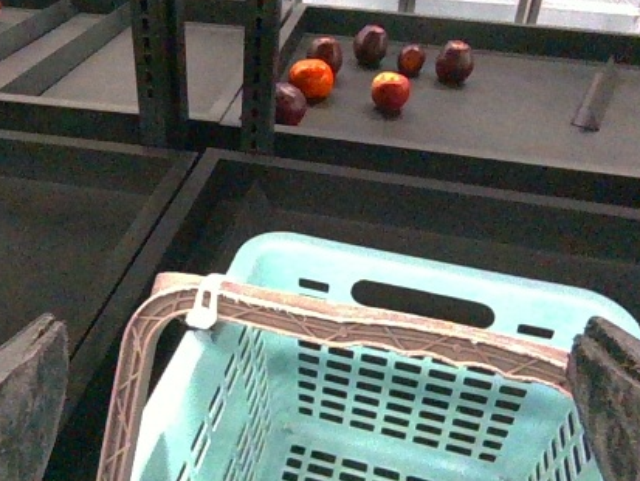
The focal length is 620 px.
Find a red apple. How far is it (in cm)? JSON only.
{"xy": [389, 87], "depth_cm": 117.4}
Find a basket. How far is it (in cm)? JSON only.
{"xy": [289, 450], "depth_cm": 54.4}
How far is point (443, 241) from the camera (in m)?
0.823
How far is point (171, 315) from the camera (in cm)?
27.5
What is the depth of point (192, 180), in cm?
81.1
